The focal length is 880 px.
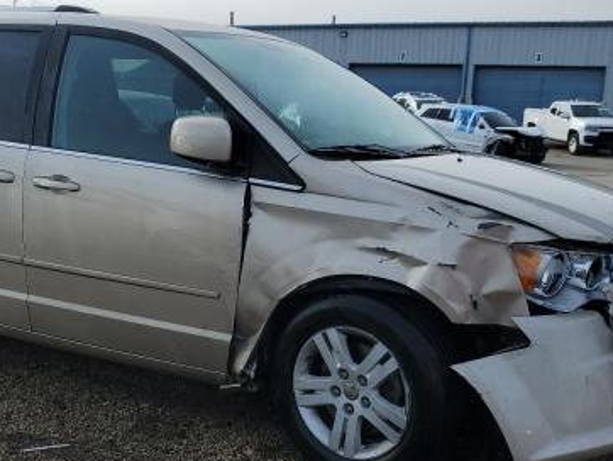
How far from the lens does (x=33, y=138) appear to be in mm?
3935

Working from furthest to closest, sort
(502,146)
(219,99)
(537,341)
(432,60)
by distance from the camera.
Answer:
(432,60) → (502,146) → (219,99) → (537,341)

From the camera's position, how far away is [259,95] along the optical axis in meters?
3.69

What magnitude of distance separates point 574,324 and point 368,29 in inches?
1676

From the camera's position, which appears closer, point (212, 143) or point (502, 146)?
point (212, 143)

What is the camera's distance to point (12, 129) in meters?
4.00

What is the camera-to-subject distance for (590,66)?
40.8 metres

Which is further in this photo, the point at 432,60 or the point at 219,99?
the point at 432,60

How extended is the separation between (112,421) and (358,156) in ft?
5.41

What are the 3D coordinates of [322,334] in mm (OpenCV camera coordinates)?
(61, 400, 3364)

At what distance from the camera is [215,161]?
11.3ft

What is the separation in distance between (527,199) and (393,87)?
4175 cm

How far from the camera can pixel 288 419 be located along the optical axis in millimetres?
3497

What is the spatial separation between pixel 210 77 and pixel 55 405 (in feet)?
5.74

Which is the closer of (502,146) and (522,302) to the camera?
(522,302)

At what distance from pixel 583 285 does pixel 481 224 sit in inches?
16.6

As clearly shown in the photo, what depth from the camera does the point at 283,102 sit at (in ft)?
12.3

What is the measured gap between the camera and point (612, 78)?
40431 mm

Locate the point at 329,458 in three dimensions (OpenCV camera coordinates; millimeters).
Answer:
(89, 888, 3394)

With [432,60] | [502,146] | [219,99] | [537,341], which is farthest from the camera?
[432,60]

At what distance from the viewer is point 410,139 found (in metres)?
4.24

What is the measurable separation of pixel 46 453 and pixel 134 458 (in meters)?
0.38

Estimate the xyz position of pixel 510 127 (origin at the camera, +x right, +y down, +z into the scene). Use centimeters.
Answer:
(575, -289, 2547)
